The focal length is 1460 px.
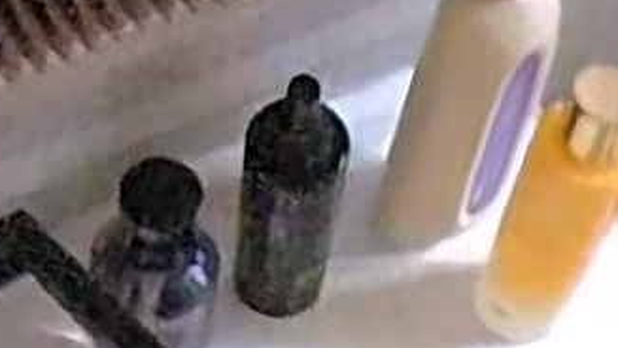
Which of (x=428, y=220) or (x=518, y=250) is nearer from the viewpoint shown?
(x=518, y=250)

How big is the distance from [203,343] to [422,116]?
0.520 feet

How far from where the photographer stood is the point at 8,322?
28.69 inches

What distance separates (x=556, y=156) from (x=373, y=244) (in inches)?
6.62

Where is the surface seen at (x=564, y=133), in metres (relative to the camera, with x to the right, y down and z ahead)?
(0.113, -0.018, 0.656)

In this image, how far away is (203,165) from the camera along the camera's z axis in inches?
30.97

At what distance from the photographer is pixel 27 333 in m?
0.730

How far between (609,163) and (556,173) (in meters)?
0.025

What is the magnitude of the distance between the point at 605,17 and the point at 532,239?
12.76 inches

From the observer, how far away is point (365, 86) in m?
0.809

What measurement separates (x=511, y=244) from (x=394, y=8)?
0.158m

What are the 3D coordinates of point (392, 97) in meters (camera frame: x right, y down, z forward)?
(0.047, -0.043, 0.820)

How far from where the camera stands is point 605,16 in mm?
967

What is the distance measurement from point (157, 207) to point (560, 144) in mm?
182

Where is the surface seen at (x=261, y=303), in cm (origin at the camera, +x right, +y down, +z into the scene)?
(-2.4, 6.5, 73.8)

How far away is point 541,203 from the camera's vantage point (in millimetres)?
669

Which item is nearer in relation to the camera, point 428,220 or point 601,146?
point 601,146

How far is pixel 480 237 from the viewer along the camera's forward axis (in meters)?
0.795

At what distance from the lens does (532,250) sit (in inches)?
27.47

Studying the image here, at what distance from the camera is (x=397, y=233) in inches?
31.47

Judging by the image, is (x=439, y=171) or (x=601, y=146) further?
(x=439, y=171)
